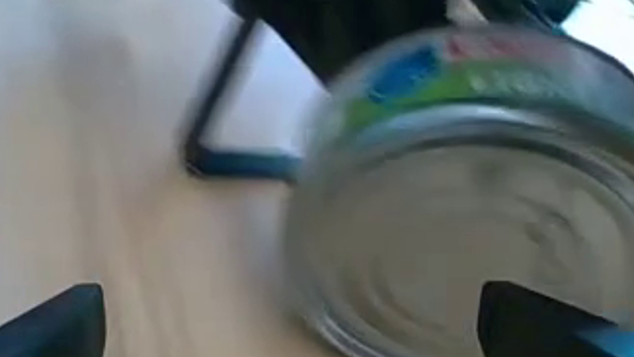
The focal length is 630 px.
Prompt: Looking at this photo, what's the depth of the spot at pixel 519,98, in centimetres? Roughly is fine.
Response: 11 centimetres.

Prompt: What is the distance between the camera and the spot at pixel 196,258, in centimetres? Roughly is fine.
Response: 16 centimetres.

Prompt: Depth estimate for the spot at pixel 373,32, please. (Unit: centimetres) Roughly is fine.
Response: 16 centimetres.

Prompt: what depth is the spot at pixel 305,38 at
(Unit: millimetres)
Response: 169 millimetres.

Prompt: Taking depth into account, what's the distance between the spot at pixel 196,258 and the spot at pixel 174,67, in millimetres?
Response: 82 millimetres.

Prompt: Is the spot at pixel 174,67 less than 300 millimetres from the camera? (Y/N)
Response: Y.

